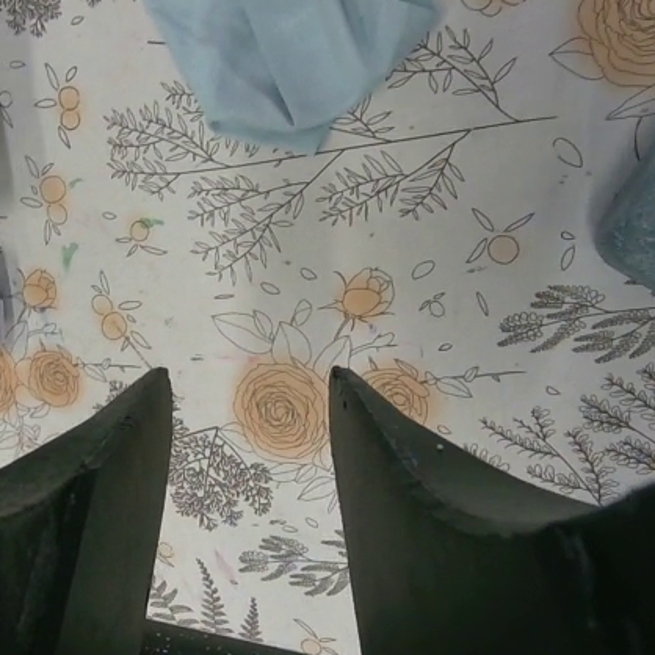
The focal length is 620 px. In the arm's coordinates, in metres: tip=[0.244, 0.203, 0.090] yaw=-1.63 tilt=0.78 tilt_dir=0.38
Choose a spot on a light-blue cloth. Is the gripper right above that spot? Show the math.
Light-blue cloth: at (281, 49)
Where the gripper would land: (335, 325)
Gap right in the image ≈ -0.013 m
Gap up in the image ≈ 0.091 m
Image right, in the arm's axes = (cos(yaw), sin(yaw)) = (cos(-1.63), sin(-1.63)) = (-0.059, -0.998)
Image up, in the arm's axes = (-sin(yaw), cos(yaw)) = (0.998, -0.059)
Move = gap right × image right + gap up × image up = -0.013 × (-0.059, -0.998) + 0.091 × (0.998, -0.059) = (0.092, 0.008) m
New position = tip + move = (0.244, 0.203) + (0.092, 0.008) = (0.336, 0.211) m
Distance to move = √(0.092² + 0.008²) = 0.092 m
Lined up (within 0.02 m)? 0.092 ≥ 0.02, so no
